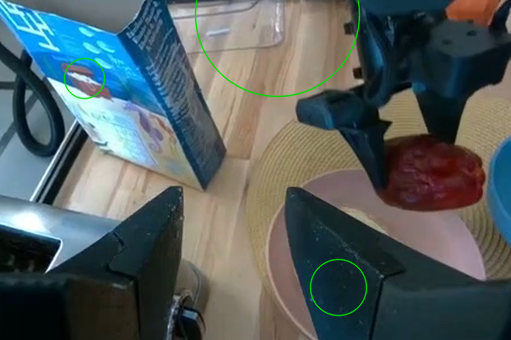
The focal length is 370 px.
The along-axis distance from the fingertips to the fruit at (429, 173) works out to 19.0 centimeters.
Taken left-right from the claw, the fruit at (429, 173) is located 18.3 centimeters right.
